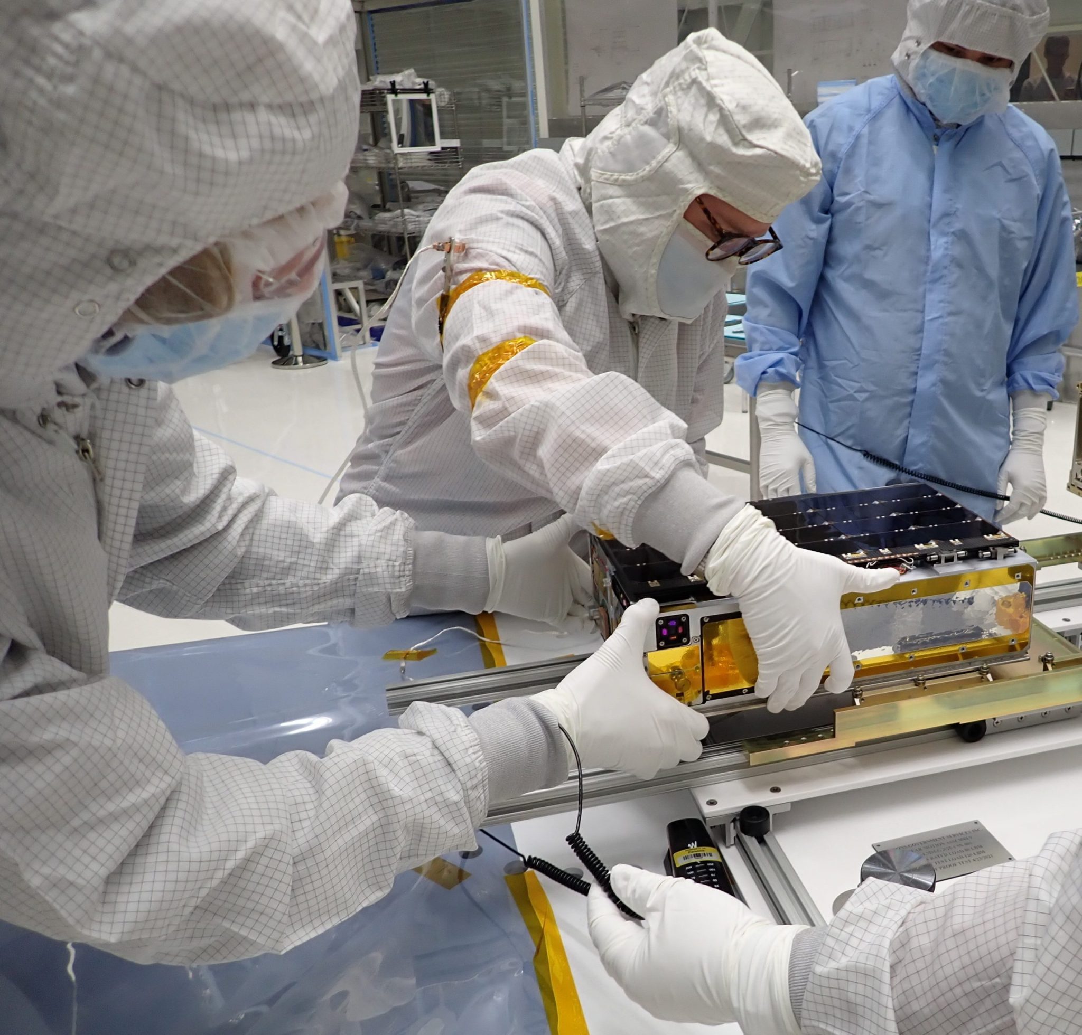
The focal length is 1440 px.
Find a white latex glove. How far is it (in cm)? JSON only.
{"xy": [787, 607], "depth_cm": 129.4}
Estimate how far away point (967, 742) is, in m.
1.387
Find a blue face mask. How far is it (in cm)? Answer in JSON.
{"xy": [189, 346], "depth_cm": 104.4}
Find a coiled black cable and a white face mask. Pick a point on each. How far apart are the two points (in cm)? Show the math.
Coiled black cable: pixel (578, 851), depth ~ 127.0 cm
White face mask: pixel (689, 274), depth ~ 158.3 cm
Offset across the image ~ 57.7 cm
Depth offset = 158.3 - 127.0 = 31.3 cm
Distance = sqrt(offset across the image**2 + depth offset**2) = sqrt(57.7**2 + 31.3**2) = 65.6 cm
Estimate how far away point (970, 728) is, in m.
1.379
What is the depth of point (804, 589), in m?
1.302
